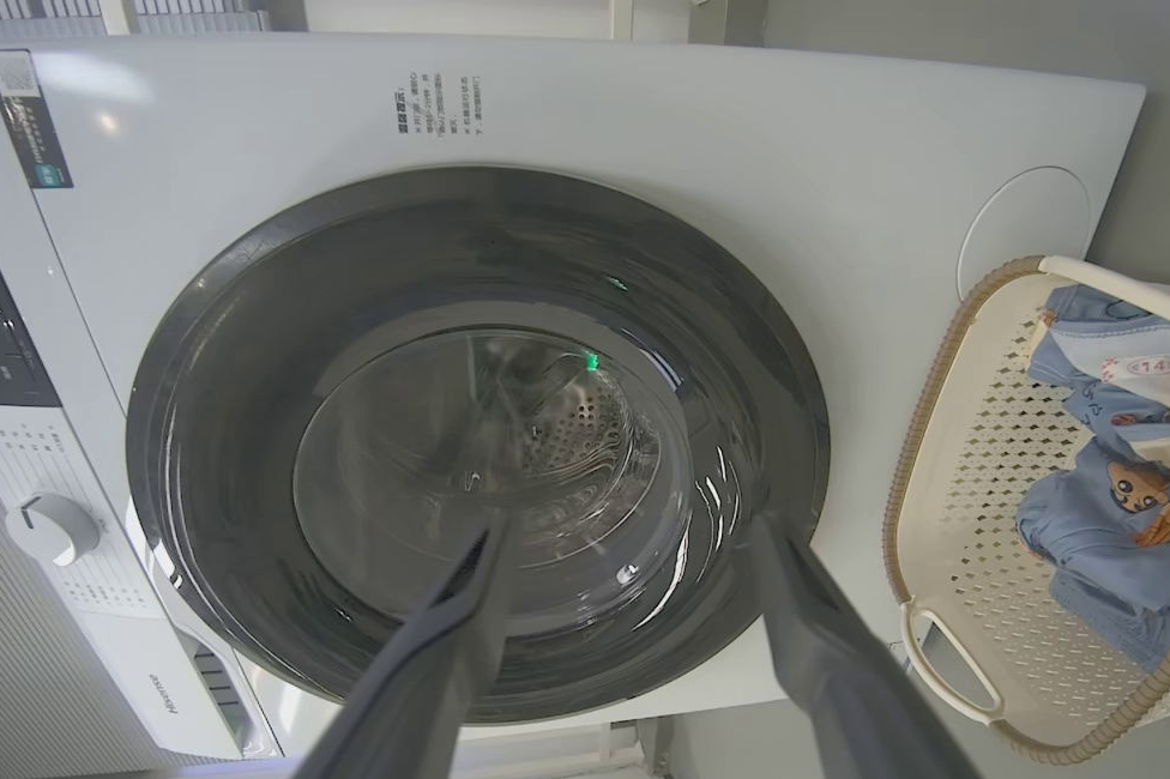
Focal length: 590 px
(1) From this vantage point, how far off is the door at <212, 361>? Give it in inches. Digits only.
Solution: 12.4
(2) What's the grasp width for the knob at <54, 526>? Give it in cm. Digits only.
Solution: 5.1
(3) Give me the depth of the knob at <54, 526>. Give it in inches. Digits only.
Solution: 15.2
